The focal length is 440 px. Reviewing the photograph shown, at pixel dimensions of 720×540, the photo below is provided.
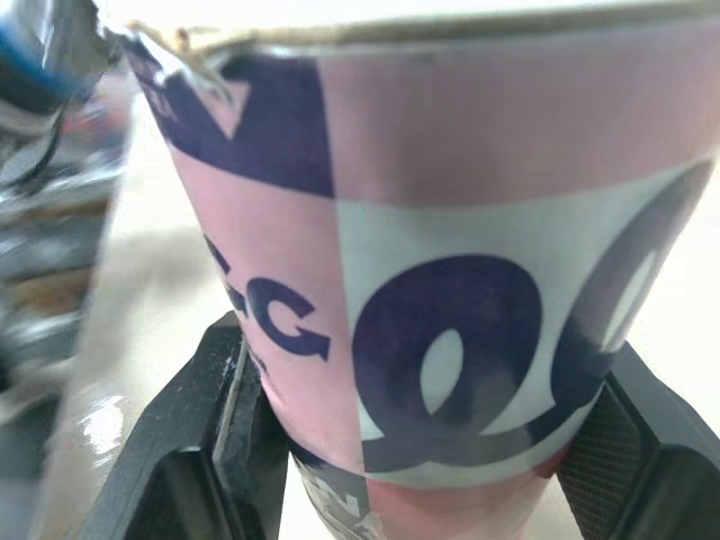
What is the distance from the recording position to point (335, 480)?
64 millimetres

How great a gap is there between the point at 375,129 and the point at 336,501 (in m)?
0.056

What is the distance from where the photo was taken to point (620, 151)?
0.133ft

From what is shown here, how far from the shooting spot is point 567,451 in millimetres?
67

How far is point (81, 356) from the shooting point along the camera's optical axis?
0.789 feet

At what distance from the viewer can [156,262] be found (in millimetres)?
298

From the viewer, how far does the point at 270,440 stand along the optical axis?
6.5cm

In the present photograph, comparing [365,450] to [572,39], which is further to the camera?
[365,450]

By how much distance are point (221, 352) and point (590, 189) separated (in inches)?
2.13

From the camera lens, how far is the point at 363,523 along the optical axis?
68 mm

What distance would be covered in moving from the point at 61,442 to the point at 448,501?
0.211 m

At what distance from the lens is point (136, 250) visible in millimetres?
312

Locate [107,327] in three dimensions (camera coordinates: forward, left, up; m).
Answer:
(0.255, 0.148, -0.034)

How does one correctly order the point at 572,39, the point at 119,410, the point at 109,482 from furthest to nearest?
the point at 119,410 → the point at 109,482 → the point at 572,39

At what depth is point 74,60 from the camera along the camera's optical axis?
0.210 metres

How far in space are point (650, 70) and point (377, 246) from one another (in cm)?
2.8

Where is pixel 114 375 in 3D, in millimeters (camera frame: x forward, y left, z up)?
(228, 129, -55)

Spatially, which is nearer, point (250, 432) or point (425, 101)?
point (425, 101)

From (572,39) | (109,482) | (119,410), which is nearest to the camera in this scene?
(572,39)

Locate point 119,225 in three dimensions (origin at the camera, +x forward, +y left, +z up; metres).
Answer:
(0.339, 0.187, 0.034)

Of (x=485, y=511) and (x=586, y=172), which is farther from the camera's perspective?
(x=485, y=511)
